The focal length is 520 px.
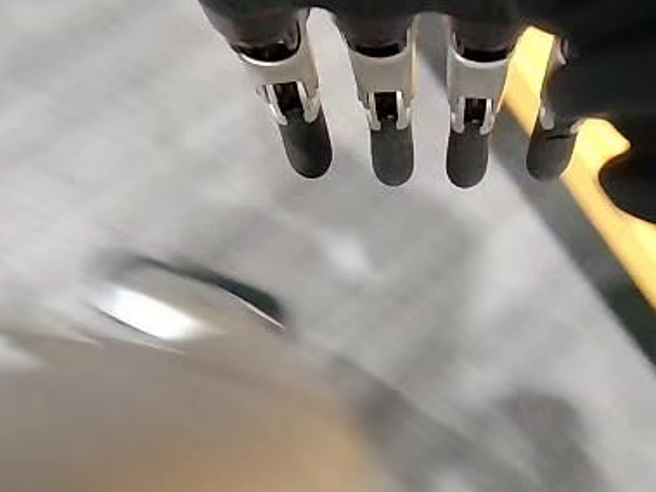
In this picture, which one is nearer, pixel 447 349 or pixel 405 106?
pixel 405 106

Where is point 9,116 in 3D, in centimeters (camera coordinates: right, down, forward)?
(-29.3, -12.0, 55.9)

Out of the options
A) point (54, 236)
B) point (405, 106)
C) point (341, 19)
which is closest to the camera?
point (341, 19)

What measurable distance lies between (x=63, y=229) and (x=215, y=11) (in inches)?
20.14

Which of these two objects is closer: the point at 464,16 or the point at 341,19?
the point at 464,16

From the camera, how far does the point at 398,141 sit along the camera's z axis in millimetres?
167

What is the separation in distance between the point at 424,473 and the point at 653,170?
58.4cm

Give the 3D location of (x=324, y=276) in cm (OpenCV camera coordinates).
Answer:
(-0.2, 3.3, 57.7)

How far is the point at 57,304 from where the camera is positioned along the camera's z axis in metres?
0.54

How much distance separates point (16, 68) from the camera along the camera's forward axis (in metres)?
0.56

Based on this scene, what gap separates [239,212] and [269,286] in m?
0.08

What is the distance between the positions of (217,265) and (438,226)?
0.806 feet

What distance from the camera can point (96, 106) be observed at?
56.8cm

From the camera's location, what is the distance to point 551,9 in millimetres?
57

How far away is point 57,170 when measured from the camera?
0.56 metres

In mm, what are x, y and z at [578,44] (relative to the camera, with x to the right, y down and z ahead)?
(29, -24, 58)

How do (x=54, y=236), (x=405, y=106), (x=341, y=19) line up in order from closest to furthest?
(x=341, y=19), (x=405, y=106), (x=54, y=236)

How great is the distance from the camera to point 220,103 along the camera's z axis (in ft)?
1.90

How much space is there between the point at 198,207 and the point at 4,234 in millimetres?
167

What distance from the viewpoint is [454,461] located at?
0.58 meters

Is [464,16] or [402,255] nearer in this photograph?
[464,16]

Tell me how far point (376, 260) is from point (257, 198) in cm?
14.4

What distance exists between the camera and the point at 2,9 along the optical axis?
1.863 feet
